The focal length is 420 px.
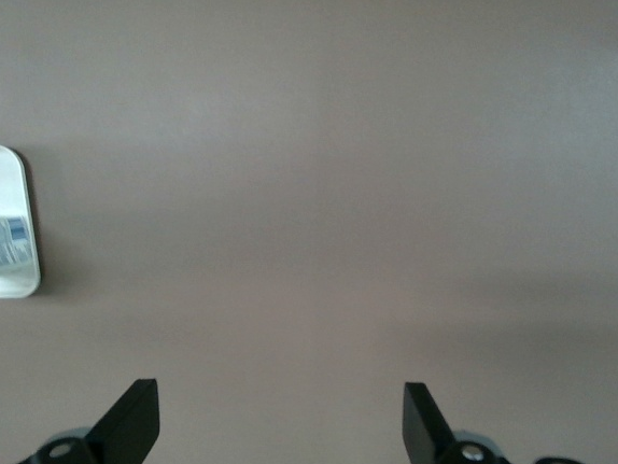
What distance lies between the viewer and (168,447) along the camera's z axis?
2.079 ft

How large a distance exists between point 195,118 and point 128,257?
0.22 meters

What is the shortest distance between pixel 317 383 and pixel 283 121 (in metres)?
0.37

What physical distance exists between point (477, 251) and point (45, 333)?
64.1cm

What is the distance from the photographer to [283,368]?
59.3cm

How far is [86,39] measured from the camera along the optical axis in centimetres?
56.2

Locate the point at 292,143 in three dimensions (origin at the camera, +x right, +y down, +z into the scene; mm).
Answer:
(-22, -115, 549)

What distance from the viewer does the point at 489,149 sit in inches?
20.51

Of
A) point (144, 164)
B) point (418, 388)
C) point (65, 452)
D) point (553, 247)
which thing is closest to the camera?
point (65, 452)

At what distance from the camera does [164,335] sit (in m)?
0.61

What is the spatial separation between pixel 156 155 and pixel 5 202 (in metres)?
0.24

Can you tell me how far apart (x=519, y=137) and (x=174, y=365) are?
567 mm

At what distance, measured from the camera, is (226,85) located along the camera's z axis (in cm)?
54.9

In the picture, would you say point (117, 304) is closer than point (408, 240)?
No

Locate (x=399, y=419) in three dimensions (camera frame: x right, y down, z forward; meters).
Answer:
(0.129, 0.266, 0.583)

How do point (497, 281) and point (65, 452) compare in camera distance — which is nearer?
point (65, 452)

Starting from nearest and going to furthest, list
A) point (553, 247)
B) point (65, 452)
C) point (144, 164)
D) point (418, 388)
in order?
point (65, 452) → point (418, 388) → point (553, 247) → point (144, 164)

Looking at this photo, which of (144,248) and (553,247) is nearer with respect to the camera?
(553,247)

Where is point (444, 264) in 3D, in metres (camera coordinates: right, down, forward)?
(0.178, 0.043, 0.546)

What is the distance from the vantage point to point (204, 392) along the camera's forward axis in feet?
2.01

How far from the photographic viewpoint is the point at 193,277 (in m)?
0.59

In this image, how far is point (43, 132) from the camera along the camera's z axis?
23.12 inches

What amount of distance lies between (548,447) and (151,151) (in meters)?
0.68
